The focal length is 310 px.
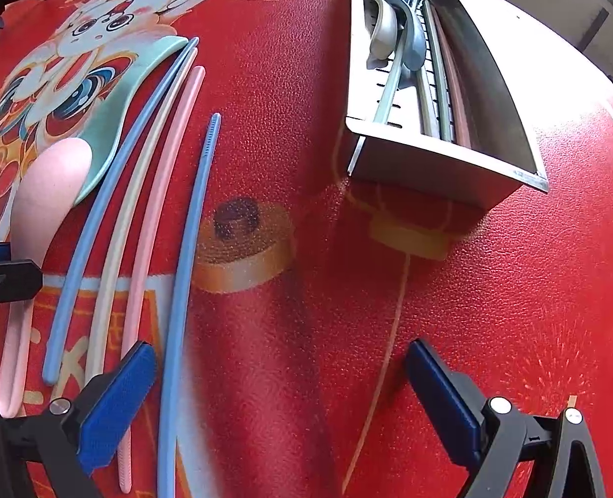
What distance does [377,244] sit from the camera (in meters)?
0.13

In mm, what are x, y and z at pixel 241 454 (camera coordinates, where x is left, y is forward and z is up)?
(24, 100, -82)

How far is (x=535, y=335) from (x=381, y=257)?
100mm

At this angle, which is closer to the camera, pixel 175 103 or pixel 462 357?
pixel 462 357

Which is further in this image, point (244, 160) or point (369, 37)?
point (369, 37)

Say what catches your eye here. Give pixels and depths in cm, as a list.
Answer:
- blue chopstick (101, 202): 12.3 cm
- pink chopstick (155, 217): 12.4 cm
- grey-white spoon (381, 19): 16.2 cm
- steel utensil holder (495, 68): 13.3 cm
- cream chopstick (132, 207): 12.5 cm

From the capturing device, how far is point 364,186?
14.1cm

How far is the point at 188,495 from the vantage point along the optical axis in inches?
3.56

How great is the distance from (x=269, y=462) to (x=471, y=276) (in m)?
0.12

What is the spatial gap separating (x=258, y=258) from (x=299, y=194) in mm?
35

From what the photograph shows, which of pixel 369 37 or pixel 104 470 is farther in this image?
pixel 369 37

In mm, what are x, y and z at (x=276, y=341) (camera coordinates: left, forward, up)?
(11, 116, -36)

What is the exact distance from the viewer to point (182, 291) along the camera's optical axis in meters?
0.12

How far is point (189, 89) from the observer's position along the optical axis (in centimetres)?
14.7

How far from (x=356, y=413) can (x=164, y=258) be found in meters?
0.10

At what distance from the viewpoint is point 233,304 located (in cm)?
11.9

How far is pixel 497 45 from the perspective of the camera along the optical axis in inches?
8.32

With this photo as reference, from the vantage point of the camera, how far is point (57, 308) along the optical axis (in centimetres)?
10.3
